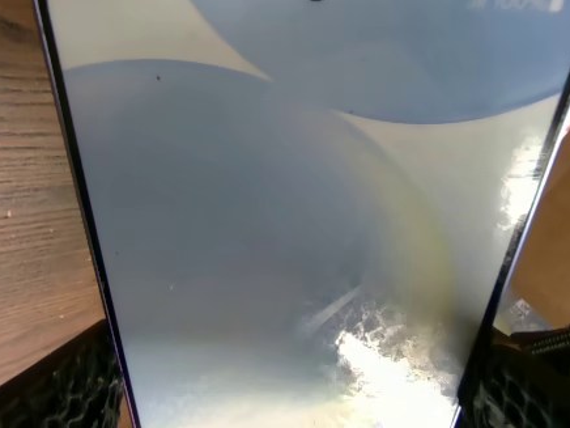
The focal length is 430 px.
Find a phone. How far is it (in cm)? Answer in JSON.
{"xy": [315, 101], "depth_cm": 6.4}
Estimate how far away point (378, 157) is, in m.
0.068
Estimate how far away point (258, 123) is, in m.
0.066
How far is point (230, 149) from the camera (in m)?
0.068
